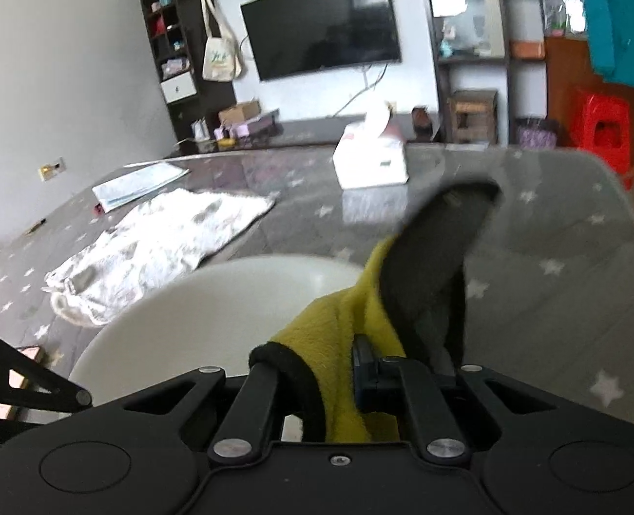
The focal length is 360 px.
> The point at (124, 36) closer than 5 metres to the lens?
Yes
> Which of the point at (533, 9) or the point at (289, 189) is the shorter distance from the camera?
Of the two, the point at (533, 9) and the point at (289, 189), the one nearest the camera is the point at (289, 189).
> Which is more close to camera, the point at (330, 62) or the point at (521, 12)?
Checking the point at (330, 62) against the point at (521, 12), the one with less depth is the point at (521, 12).
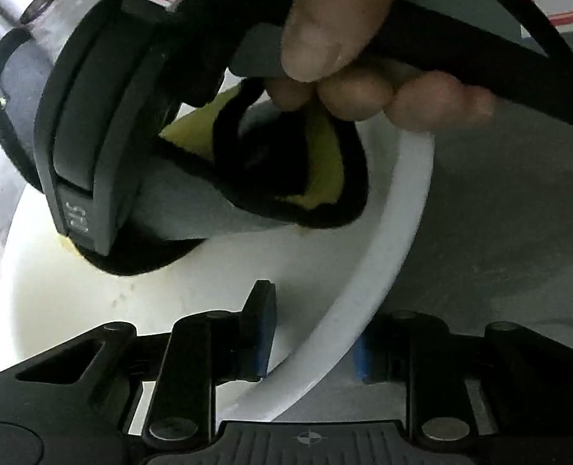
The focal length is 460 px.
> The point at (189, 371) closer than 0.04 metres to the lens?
No
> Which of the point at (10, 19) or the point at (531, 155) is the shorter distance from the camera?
Of the two, the point at (10, 19) and the point at (531, 155), the one nearest the camera is the point at (531, 155).
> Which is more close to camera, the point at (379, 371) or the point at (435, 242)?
Checking the point at (379, 371) against the point at (435, 242), the one with less depth is the point at (379, 371).
